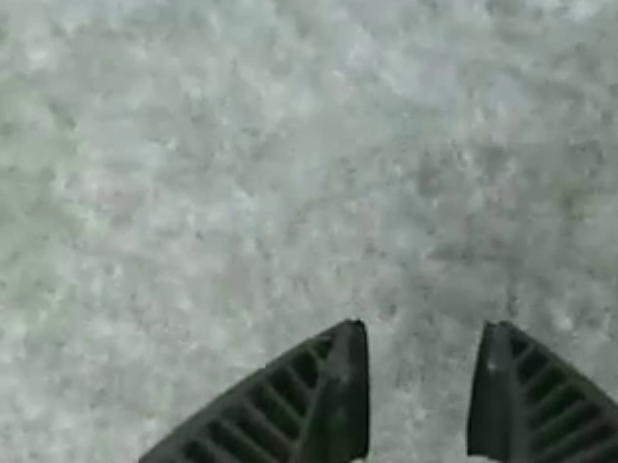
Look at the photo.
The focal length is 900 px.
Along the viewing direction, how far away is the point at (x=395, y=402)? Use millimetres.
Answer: 161
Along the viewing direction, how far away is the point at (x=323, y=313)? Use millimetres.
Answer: 163
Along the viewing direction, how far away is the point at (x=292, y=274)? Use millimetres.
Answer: 163
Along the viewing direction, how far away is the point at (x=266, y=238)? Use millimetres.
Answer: 164
